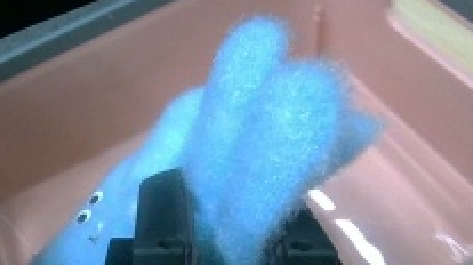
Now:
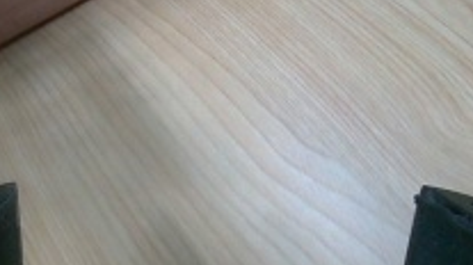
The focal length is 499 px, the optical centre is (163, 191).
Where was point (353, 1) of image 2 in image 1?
out of view
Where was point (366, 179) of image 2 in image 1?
out of view
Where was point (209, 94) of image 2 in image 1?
out of view
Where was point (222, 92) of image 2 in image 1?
out of view
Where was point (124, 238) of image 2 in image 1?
out of view
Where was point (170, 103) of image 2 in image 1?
out of view
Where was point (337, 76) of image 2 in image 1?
out of view
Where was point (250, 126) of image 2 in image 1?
out of view
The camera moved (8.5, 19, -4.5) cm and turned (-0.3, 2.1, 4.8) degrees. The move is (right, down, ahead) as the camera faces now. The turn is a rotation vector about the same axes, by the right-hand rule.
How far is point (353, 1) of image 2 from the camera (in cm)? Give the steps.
Match in image 1: out of view, so can't triangulate
Depth by eye ≈ 22.0 cm
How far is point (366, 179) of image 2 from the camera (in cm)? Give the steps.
Match in image 1: out of view, so can't triangulate
Depth by eye ≈ 17.3 cm
